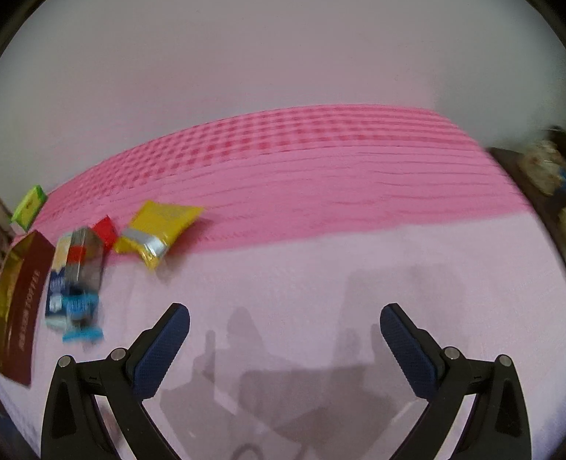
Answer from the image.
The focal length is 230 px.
Question: How far from the camera would you say pixel column 368, row 381 is in centimetres? Reply in plain English.
Answer: The estimated depth of pixel column 368, row 381 from the camera is 10.5 cm.

Question: From this vantage point, how far off is pixel column 132, row 134 in centimetres? Reply in plain English.
Answer: Relative to the camera, pixel column 132, row 134 sits at a depth of 36.8 cm.

Question: Which of these two is further from the camera: pixel column 170, row 300, pixel column 197, row 83? Reply in plain English.
Answer: Comparing how far pixel column 170, row 300 and pixel column 197, row 83 are from the camera, the farther is pixel column 197, row 83.

Question: Depth order question: does pixel column 387, row 245 come after pixel column 94, row 202 going away from the camera? Reply YES or NO.
Answer: NO.

Question: From the camera, how far is pixel column 191, row 155 in centimetres? Reply in plain English.
Answer: The camera is separated from pixel column 191, row 155 by 29.5 cm.

Question: Give me the direct distance from pixel column 132, row 134 to pixel column 387, row 245. (in centimetres) Reply in plain English.
Answer: Measured in 3D, the distance from pixel column 132, row 134 to pixel column 387, row 245 is 49.7 cm.

Question: Roughly how far is pixel column 170, row 300 from pixel column 368, row 381 in the actual scene in centimetres? Reply in plain English.
Answer: The distance separating pixel column 170, row 300 and pixel column 368, row 381 is roughly 15.3 cm.

